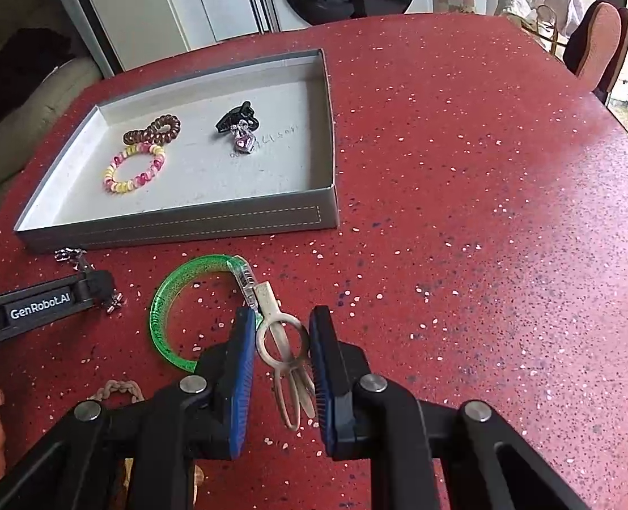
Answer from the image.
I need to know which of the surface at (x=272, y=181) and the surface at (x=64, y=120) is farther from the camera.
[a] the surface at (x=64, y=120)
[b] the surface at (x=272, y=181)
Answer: a
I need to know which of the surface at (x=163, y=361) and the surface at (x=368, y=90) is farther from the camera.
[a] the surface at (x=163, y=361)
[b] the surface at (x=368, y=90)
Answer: b
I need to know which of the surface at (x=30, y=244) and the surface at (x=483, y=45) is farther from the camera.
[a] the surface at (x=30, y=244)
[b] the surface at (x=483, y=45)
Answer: b
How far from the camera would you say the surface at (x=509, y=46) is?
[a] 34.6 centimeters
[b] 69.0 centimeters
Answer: a
